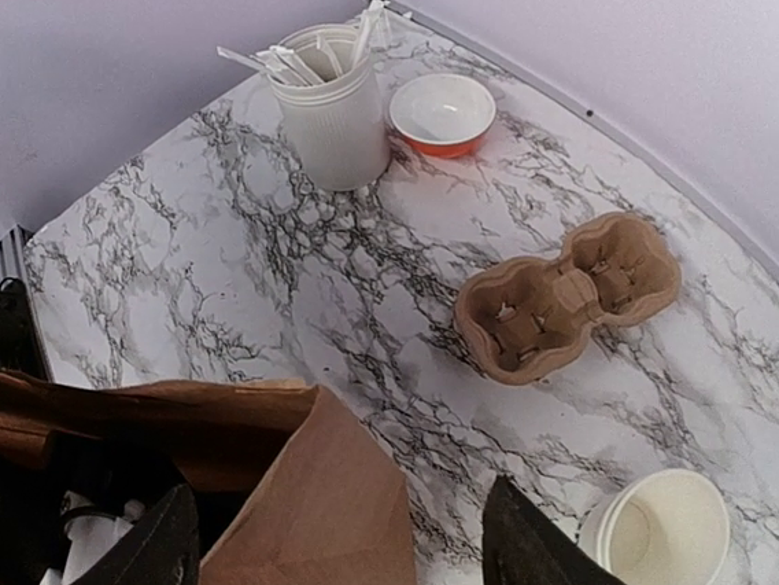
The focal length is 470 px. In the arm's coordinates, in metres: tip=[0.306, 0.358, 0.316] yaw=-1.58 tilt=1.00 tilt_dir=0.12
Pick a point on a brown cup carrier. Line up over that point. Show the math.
Brown cup carrier: pixel (528, 313)
Spot straight below the gripper: (410, 520)
Error right in the picture ~ 0.120 m
Error up in the picture ~ 0.171 m
Picture right, in the arm's axes = (cos(yaw), sin(yaw)) = (cos(-1.58), sin(-1.58)) = (-0.009, -1.000)
Picture up, in the arm's axes = (-sin(yaw), cos(yaw)) = (1.000, -0.009)
Move = error right * picture right + error up * picture up = 0.120 * (-0.009, -1.000) + 0.171 * (1.000, -0.009) = (0.170, -0.122) m
Target = tip + move = (0.306, 0.358) + (0.170, -0.122) = (0.476, 0.236) m
Distance to move = sqrt(0.170**2 + (-0.122)**2) = 0.209 m
Lined up before moving (within 0.02 m)? 0.209 >= 0.02, so no
